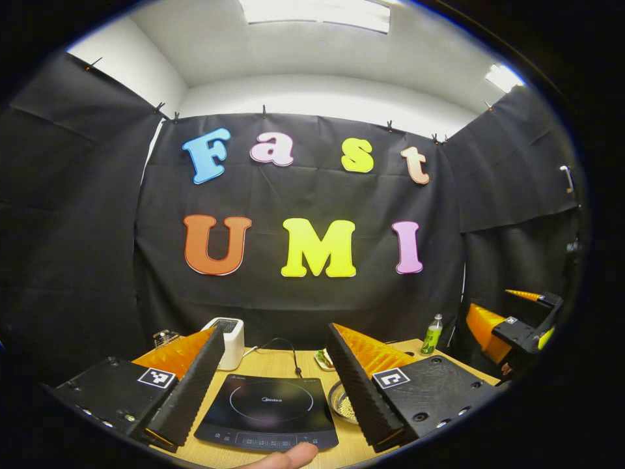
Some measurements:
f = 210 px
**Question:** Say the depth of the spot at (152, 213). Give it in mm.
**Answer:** about 772 millimeters

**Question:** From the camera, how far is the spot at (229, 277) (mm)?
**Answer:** about 818 millimeters

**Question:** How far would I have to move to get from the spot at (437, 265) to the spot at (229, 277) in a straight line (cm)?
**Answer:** about 104.9 centimeters

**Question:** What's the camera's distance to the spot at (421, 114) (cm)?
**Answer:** about 141.6 centimeters

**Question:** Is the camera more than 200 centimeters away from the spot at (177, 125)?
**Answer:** no

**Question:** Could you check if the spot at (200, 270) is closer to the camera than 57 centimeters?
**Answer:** no

